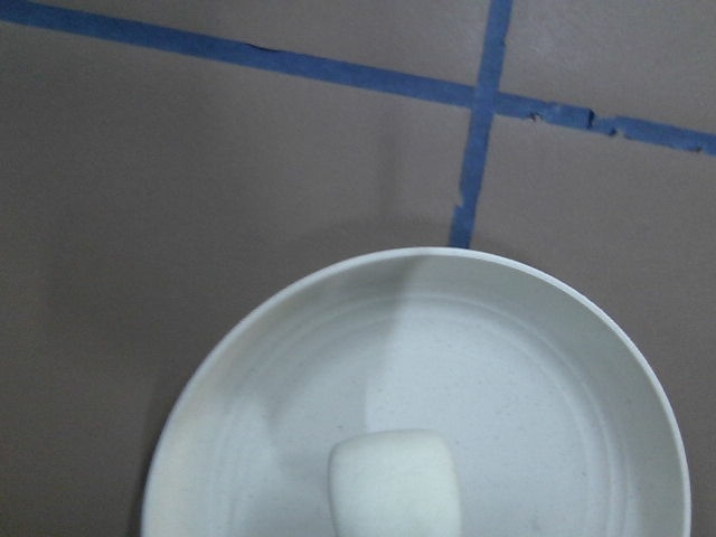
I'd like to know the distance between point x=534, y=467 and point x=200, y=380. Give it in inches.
5.6in
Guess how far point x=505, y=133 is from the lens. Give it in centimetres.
22.7cm
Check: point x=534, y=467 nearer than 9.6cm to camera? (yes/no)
no
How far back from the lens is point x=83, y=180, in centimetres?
21.4cm
